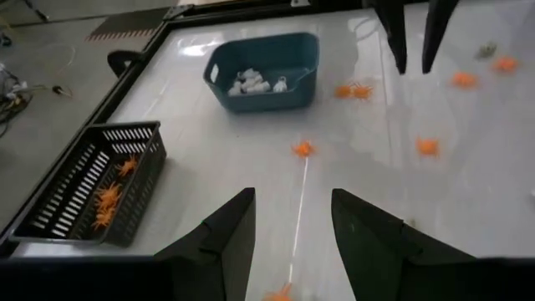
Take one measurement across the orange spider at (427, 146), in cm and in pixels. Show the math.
Actual span ≈ 2.2 cm
Edge pixels: (417, 146), (438, 147)
Apparent span = √((438 - 417)² + (147 - 146)²) = 21 px
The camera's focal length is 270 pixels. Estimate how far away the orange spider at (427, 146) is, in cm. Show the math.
Distance = focal length · actual span / apparent span = 270 · 2.2 / 21 = 28.3 cm
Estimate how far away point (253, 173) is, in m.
0.32
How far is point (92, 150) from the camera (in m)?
0.35
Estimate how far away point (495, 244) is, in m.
0.23
